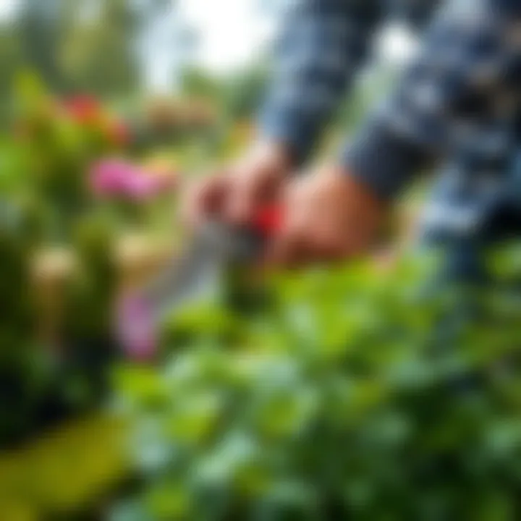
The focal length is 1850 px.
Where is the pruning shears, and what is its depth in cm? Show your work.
Location: (190, 276)
Opposite edges: (118, 339), (278, 207)
Size in the image = sqrt((278 - 118)^2 + (339 - 207)^2) = 207 px
True size ≈ 20.3 cm
Depth = focal length * true size / size in the image = 1850 * 20.3 / 207 = 181.4 cm
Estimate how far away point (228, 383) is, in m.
1.51
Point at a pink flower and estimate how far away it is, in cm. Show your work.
Location: (125, 181)
Opposite edges: (90, 174), (166, 189)
Size in the image = sqrt((166 - 90)^2 + (189 - 174)^2) = 77 px
True size ≈ 7.9 cm
Depth = focal length * true size / size in the image = 1850 * 7.9 / 77 = 189.8 cm
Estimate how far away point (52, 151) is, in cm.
188.9
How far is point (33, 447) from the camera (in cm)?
180.2
